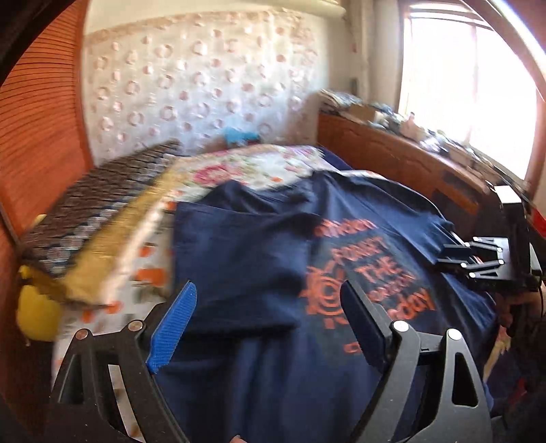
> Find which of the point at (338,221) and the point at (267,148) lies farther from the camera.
The point at (267,148).
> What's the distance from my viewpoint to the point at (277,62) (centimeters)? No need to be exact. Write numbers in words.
One hundred fifty-four centimetres.
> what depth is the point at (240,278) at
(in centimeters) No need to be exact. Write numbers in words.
Twenty-one centimetres.
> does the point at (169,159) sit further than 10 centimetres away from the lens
Yes.
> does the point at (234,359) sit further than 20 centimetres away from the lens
No.
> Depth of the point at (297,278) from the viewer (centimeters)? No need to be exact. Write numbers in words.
Twenty centimetres.
